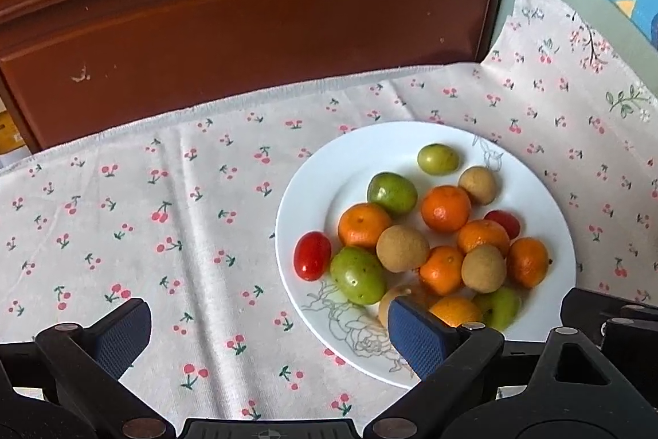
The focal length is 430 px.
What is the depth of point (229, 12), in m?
0.293
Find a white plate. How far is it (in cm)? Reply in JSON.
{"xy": [332, 180], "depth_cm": 29.5}
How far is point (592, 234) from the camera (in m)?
0.263
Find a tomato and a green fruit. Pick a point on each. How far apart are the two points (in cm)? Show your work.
Tomato: at (313, 250), depth: about 24.2 cm
Green fruit: at (357, 271), depth: about 22.9 cm
Gap across the image: about 2.5 cm
Depth gap = 24.2 - 22.9 = 1.3 cm
Straight-line distance = sqrt(gap across the image^2 + depth gap^2) = sqrt(2.5^2 + 1.3^2) = 2.8 cm
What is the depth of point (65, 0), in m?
0.243
